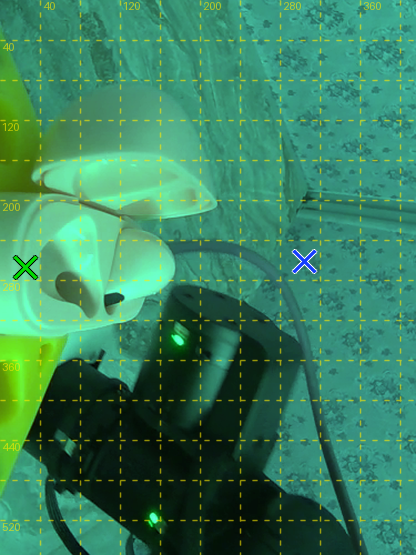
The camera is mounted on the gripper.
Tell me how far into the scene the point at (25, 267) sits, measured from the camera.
Its depth is about 53mm.
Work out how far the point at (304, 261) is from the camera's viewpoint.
823mm, roughly.
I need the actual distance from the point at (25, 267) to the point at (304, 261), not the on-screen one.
Around 797mm.
